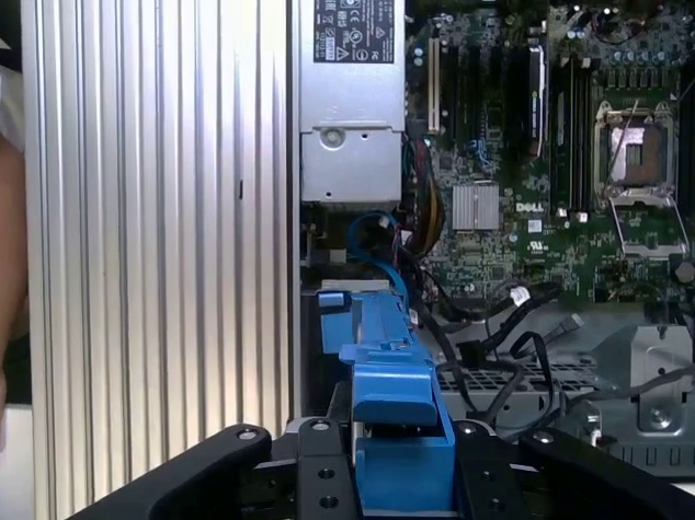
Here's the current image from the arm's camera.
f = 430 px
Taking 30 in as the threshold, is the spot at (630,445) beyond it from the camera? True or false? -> false
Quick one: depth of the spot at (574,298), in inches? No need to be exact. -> 16 in
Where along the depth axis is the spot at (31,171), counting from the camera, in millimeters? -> 436 mm
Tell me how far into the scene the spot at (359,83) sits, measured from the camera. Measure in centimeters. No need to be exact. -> 27 cm
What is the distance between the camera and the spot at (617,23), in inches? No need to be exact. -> 16 in
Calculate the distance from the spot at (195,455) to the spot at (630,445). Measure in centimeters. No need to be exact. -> 37 cm
